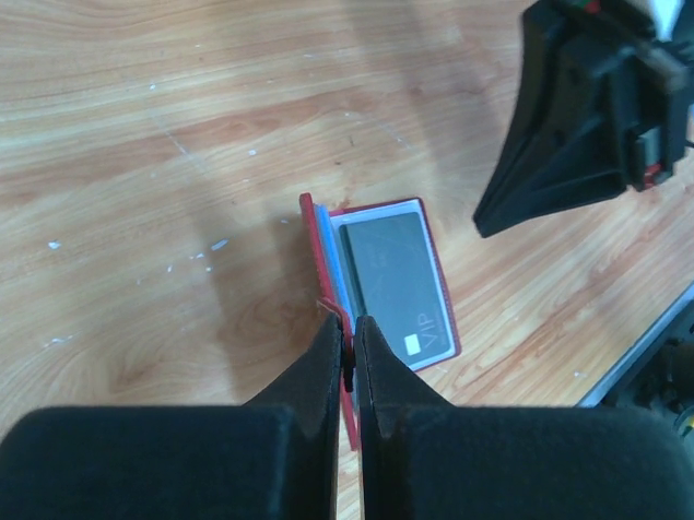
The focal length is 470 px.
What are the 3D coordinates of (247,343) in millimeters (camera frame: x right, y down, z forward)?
(-49, 42, 236)

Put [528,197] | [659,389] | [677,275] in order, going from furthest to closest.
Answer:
[677,275], [659,389], [528,197]

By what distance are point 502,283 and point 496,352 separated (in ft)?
0.161

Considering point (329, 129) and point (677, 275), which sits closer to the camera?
point (329, 129)

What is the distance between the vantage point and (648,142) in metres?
0.211

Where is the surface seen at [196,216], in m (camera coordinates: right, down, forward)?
(-0.074, -0.021, 0.233)

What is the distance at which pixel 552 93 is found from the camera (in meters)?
0.213

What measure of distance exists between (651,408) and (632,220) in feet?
0.558

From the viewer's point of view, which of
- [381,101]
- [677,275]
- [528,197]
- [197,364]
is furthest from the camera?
[677,275]

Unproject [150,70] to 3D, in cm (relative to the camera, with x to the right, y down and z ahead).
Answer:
(-9.7, -9.3, 23.3)

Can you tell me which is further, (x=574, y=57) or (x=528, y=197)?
(x=528, y=197)

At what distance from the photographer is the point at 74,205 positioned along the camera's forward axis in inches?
8.15

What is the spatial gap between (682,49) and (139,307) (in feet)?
0.803

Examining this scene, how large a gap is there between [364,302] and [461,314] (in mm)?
86

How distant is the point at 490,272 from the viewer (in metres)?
0.329

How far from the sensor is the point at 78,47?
0.218 m

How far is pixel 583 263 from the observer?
38.6 centimetres

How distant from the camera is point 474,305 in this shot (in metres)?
0.317

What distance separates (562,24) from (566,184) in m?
0.081

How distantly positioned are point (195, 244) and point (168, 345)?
5.0 cm

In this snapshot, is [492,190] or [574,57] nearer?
[574,57]

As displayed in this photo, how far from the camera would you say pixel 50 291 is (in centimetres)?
19.8

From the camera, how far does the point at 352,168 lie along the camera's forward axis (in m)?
0.284
